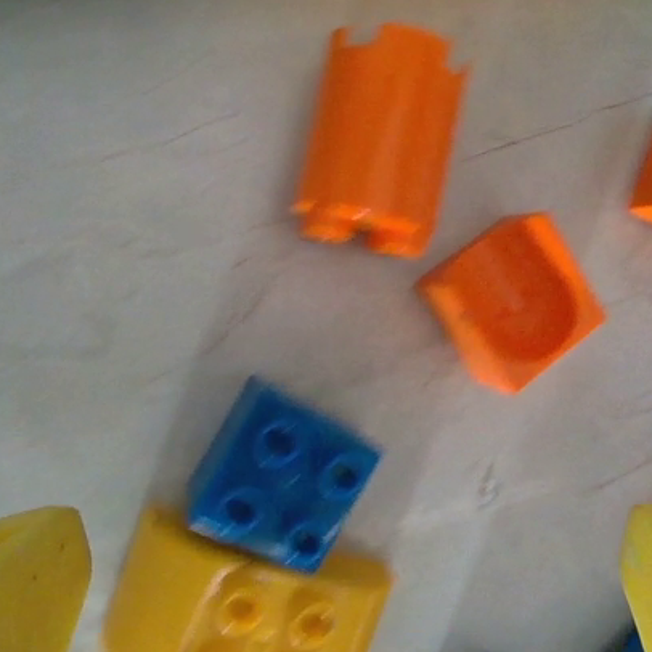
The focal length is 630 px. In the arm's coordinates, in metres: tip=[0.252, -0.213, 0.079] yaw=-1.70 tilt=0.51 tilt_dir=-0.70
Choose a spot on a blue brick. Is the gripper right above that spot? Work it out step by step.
Blue brick: at (281, 476)
Going straight down, the gripper lands at: (294, 461)
Offset right in the image: about -0.003 m
Offset up in the image: about -0.003 m
Image right, in the arm's axes = (cos(yaw), sin(yaw)) = (cos(-1.70), sin(-1.70)) = (-0.129, -0.992)
Image up, in the arm's axes = (-sin(yaw), cos(yaw)) = (0.992, -0.129)
Move = offset right * image right + offset up * image up = -0.003 * (-0.129, -0.992) + (-0.003) * (0.992, -0.129) = (-0.003, 0.003) m
Goal = tip + move = (0.252, -0.213) + (-0.003, 0.003) = (0.249, -0.210) m
Length of the move = sqrt((-0.003)^2 + 0.003^2) = 0.004 m
Lined up (within 0.02 m)? 0.004 < 0.02, so yes
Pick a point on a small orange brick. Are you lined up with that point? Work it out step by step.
Small orange brick: at (513, 299)
Going straight down, the gripper lands at: (294, 461)
Offset right in the image: about 0.054 m
Offset up in the image: about 0.033 m
Image right, in the arm's axes = (cos(yaw), sin(yaw)) = (cos(-1.70), sin(-1.70)) = (-0.129, -0.992)
Image up, in the arm's axes = (-sin(yaw), cos(yaw)) = (0.992, -0.129)
Move = offset right * image right + offset up * image up = 0.054 * (-0.129, -0.992) + 0.033 * (0.992, -0.129) = (0.026, -0.058) m
Goal = tip + move = (0.252, -0.213) + (0.026, -0.058) = (0.278, -0.271) m
Length of the move = sqrt(0.026^2 + (-0.058)^2) = 0.064 m
Lined up (within 0.02 m)? 0.064 >= 0.02, so no
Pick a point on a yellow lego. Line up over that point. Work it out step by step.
Yellow lego: at (203, 612)
Going straight down, the gripper lands at: (294, 461)
Offset right in the image: about -0.019 m
Offset up in the image: about -0.031 m
Image right, in the arm's axes = (cos(yaw), sin(yaw)) = (cos(-1.70), sin(-1.70)) = (-0.129, -0.992)
Image up, in the arm's axes = (-sin(yaw), cos(yaw)) = (0.992, -0.129)
Move = offset right * image right + offset up * image up = -0.019 * (-0.129, -0.992) + (-0.031) * (0.992, -0.129) = (-0.028, 0.023) m
Goal = tip + move = (0.252, -0.213) + (-0.028, 0.023) = (0.224, -0.190) m
Length of the move = sqrt((-0.028)^2 + 0.023^2) = 0.036 m
Lined up before moving (within 0.02 m)? 0.036 >= 0.02, so no
